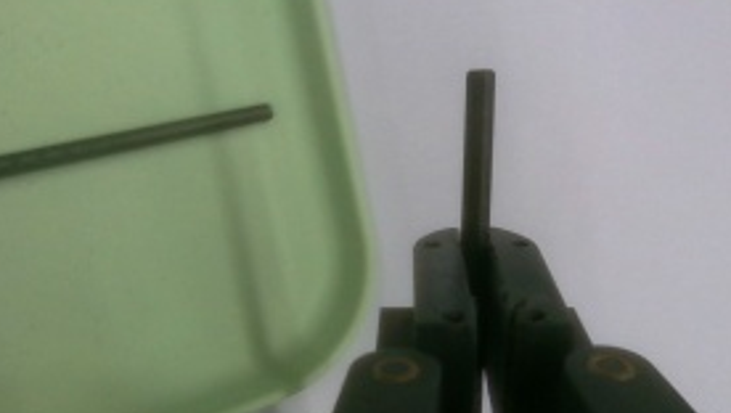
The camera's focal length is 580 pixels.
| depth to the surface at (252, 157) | 14.9 cm |
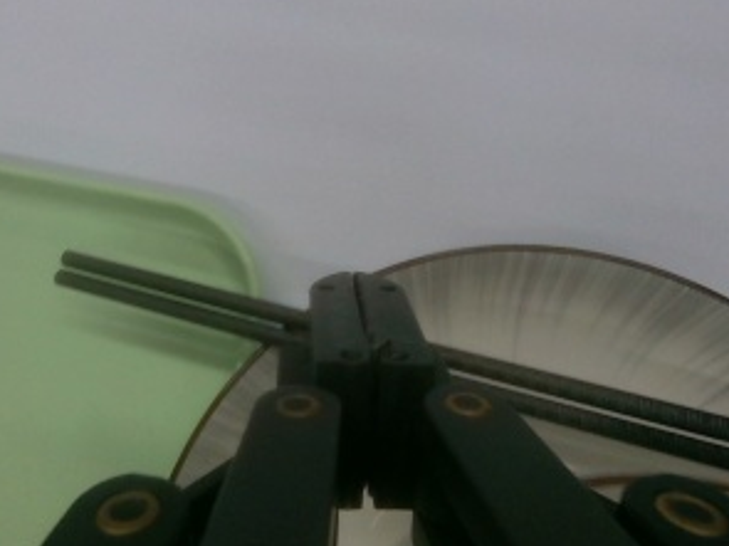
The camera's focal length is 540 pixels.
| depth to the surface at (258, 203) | 16.6 cm |
